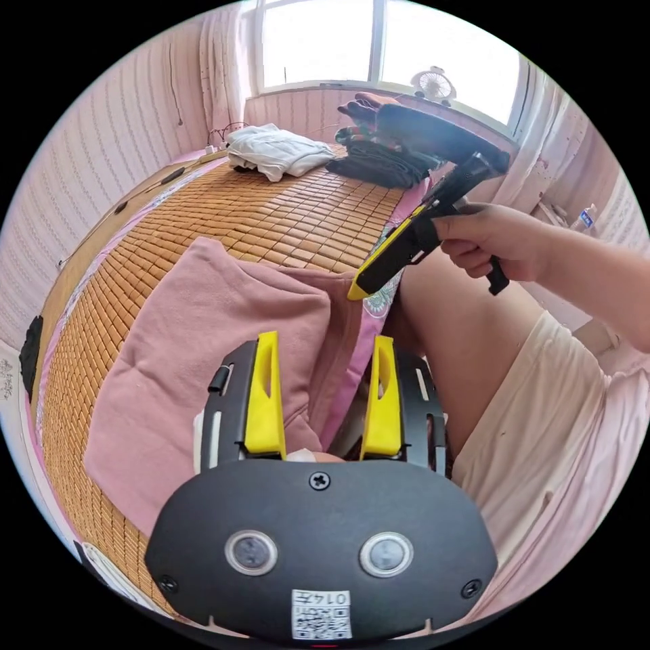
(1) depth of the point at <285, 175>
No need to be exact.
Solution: I'd estimate 51cm.
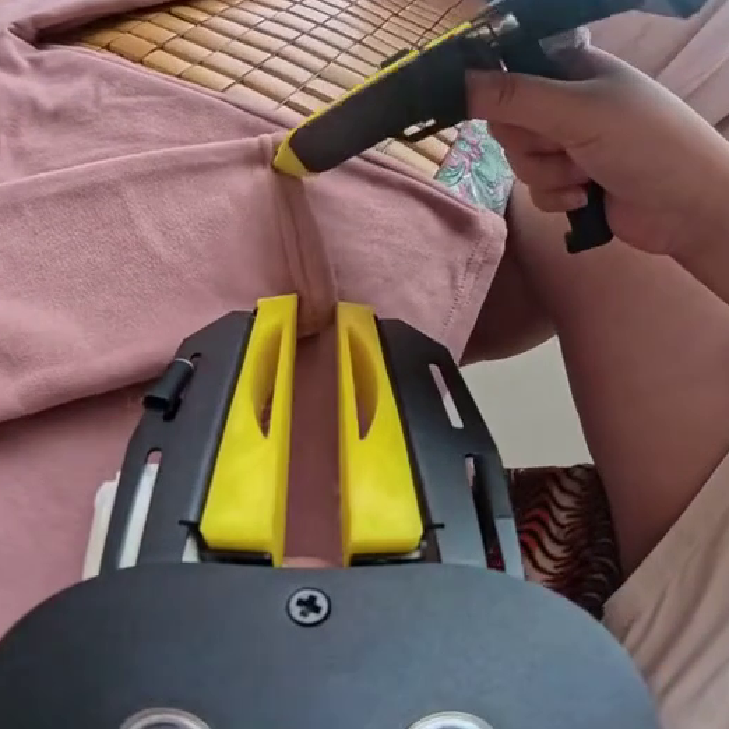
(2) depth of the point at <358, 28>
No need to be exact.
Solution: I'd estimate 30cm.
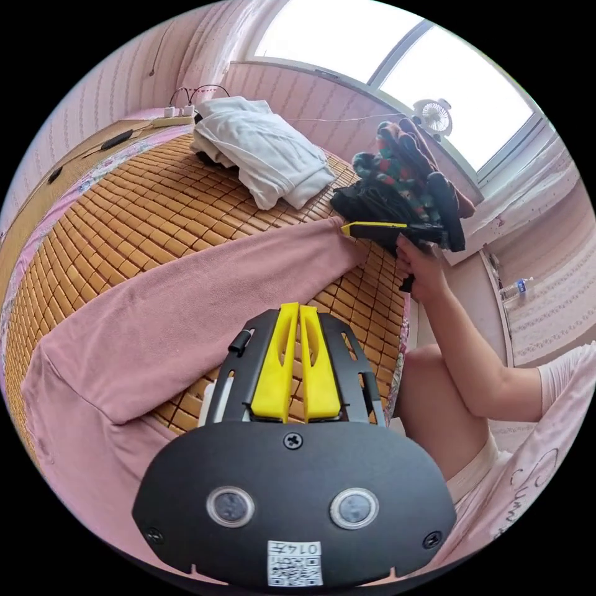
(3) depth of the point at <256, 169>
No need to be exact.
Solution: I'd estimate 29cm.
